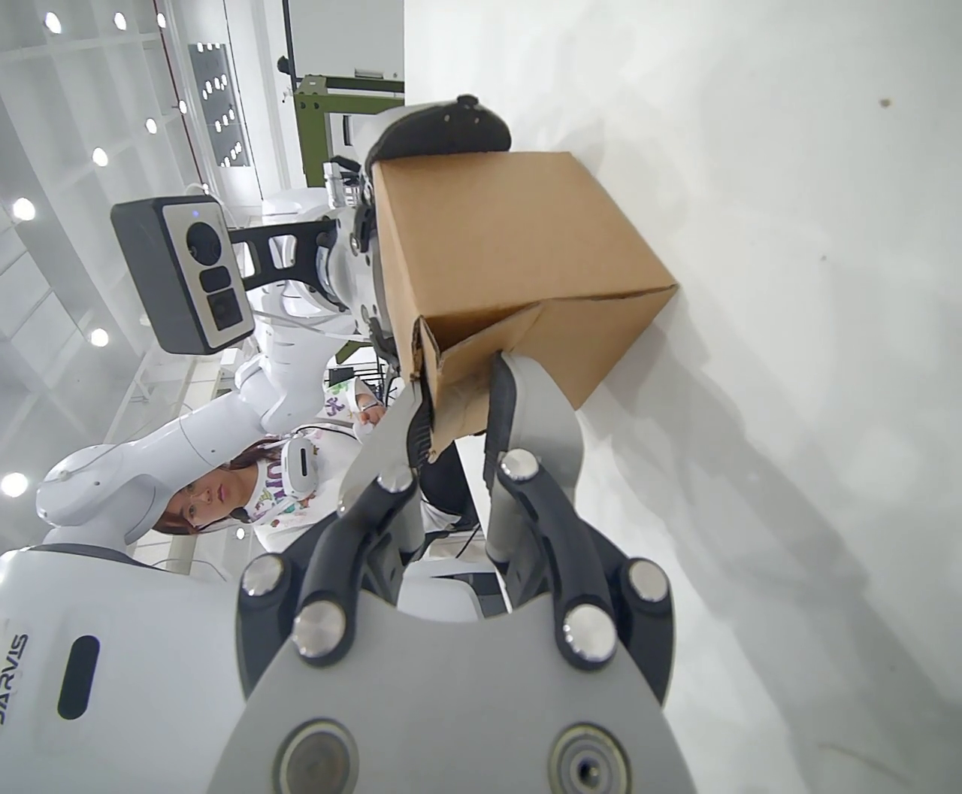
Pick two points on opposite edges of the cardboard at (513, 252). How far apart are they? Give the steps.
True size: about 9.1 cm
Edge pixels: (480, 154), (559, 386)
Apparent size = sqrt((559 - 480)^2 + (386 - 154)^2) = 245 px
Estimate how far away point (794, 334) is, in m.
0.073
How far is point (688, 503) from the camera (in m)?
0.108
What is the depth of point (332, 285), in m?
0.211
